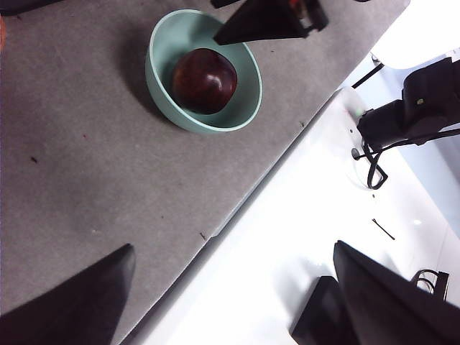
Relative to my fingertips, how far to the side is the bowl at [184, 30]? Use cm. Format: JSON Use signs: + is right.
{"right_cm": -5.2}

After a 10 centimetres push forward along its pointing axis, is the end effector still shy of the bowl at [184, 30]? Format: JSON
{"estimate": true}

